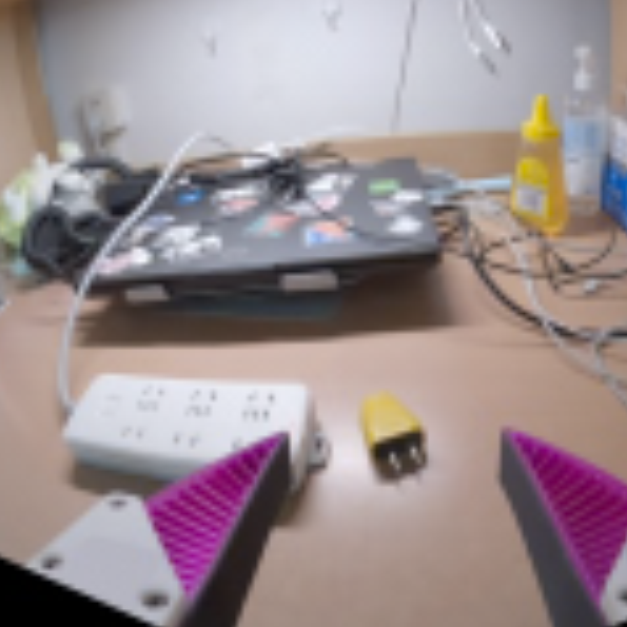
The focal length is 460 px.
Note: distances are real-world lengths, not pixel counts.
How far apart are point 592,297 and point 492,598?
283 millimetres

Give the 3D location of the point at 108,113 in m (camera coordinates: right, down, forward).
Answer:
(-0.414, -0.368, 0.770)

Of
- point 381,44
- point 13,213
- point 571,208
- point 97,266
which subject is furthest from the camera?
point 381,44

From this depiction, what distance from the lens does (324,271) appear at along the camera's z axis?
370mm

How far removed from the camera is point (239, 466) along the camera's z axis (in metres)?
0.139

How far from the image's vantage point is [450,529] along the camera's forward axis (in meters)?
0.224

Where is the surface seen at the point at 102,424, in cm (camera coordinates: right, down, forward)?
(-14.9, 7.9, 29.2)

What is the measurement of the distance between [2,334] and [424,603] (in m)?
0.535

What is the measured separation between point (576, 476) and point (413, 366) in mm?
228

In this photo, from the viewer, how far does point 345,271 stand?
0.370 m

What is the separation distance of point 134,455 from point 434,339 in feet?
0.785

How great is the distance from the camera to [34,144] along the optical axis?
716mm

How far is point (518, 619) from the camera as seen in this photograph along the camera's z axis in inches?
6.69

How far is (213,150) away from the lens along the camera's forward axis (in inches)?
31.84

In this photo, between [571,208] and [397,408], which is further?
[571,208]

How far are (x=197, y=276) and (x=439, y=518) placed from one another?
0.269m

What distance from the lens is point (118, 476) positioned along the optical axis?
0.288 meters

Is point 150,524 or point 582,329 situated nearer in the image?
point 150,524

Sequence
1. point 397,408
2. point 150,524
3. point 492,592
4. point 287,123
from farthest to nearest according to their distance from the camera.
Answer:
1. point 287,123
2. point 397,408
3. point 492,592
4. point 150,524

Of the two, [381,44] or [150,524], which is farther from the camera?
[381,44]

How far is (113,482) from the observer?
0.285 metres

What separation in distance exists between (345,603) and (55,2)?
105.9 cm

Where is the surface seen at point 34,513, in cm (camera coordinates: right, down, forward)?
(-20.9, 15.0, 26.1)
